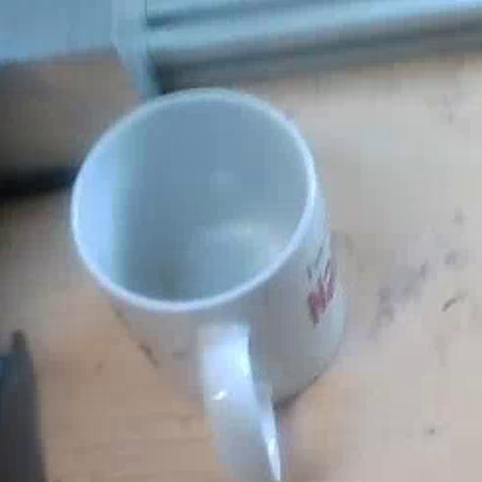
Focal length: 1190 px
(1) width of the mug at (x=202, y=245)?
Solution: 7.6 cm
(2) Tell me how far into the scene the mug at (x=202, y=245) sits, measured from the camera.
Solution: 45.7 cm
